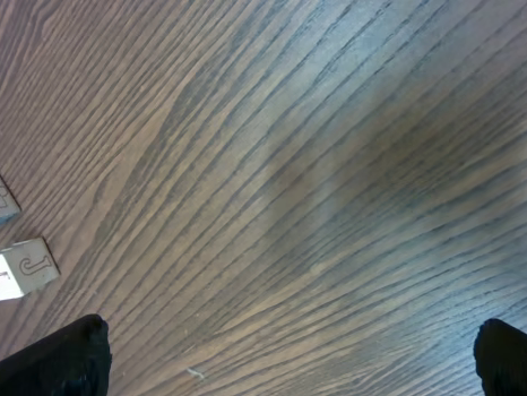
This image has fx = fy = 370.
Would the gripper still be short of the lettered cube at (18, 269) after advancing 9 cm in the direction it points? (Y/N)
Y.
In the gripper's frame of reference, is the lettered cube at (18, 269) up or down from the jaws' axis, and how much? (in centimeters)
Down: 6.6 cm.
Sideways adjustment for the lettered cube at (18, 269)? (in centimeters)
Left: 18.3 cm.
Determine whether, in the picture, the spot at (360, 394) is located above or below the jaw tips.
Below.
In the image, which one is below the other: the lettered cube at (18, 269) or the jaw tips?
The jaw tips.
